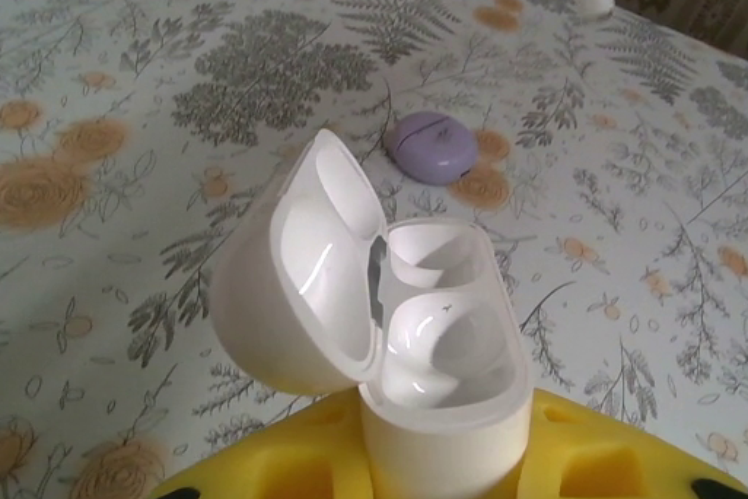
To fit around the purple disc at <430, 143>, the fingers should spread 4.8 centimetres.
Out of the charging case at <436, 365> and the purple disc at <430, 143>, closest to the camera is the charging case.
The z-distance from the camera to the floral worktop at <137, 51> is 33.9 centimetres.
